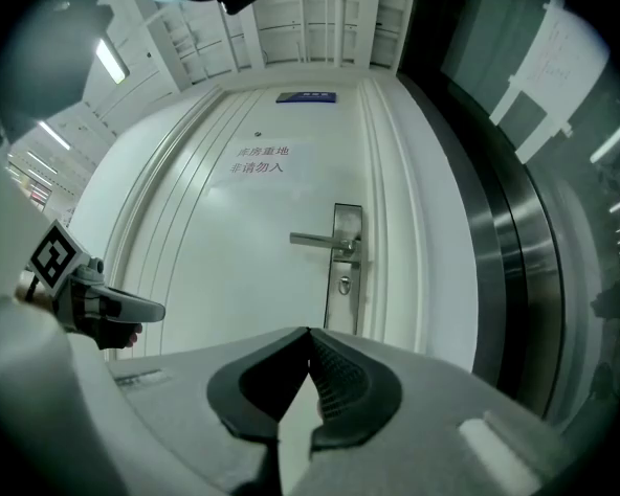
[INFO] range to the plate at (345, 258): 0.345 meters
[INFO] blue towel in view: no
[INFO] 3D distance between the spot at (378, 149) and the spot at (257, 159): 0.385 meters
[INFO] farther object (the spot at (311, 325) | the spot at (229, 125)): the spot at (229, 125)
[INFO] pixel of the handle: (317, 239)
[INFO] keyhole (x, y): (342, 284)
